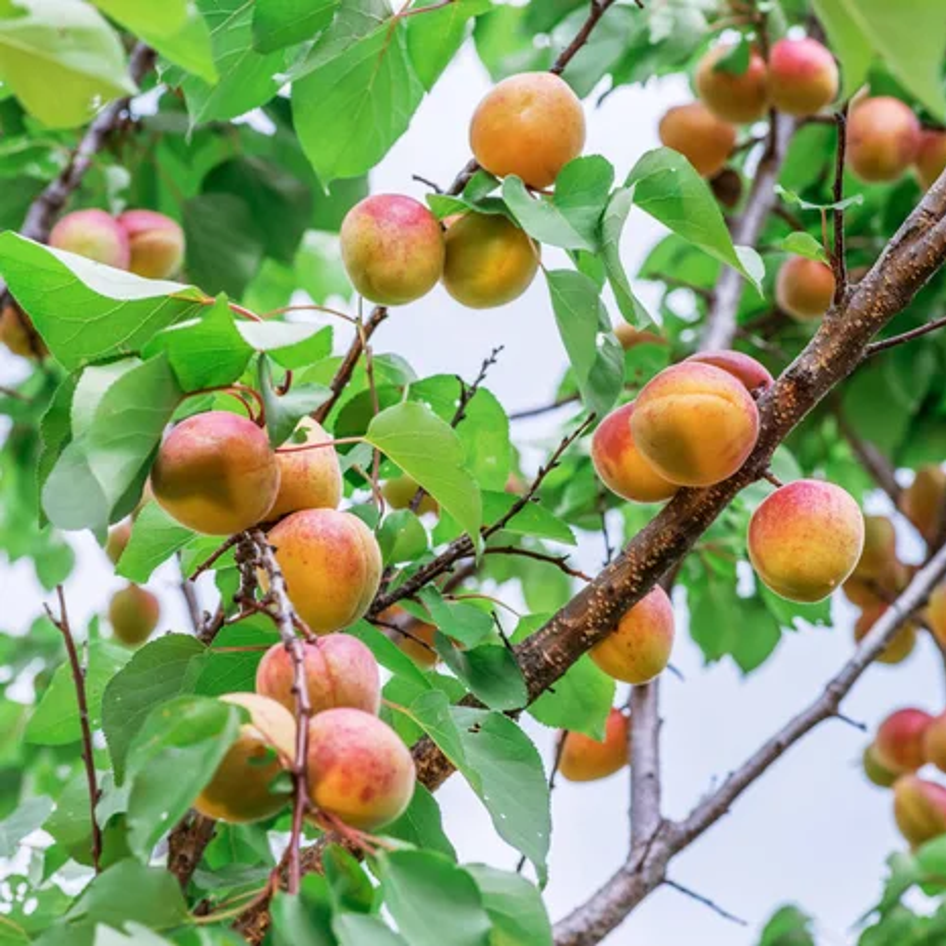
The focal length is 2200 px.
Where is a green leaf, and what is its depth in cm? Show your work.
Pixel: (173, 763)
Opposite edges: (129, 845), (210, 700)
Apparent size = √((210 - 129)² + (845 - 700)²) = 166 px
Real size ≈ 5.6 cm
Distance = focal length · real size / apparent size = 2200 · 5.6 / 166 = 74.2 cm
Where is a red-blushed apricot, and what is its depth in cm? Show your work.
Pixel: (251, 763)
Opposite edges: (230, 820), (275, 702)
Apparent size = √((275 - 230)² + (820 - 702)²) = 126 px
Real size ≈ 4.3 cm
Distance = focal length · real size / apparent size = 2200 · 4.3 / 126 = 75.1 cm
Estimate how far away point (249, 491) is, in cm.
84.3
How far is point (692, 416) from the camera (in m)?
0.939
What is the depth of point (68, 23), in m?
0.712
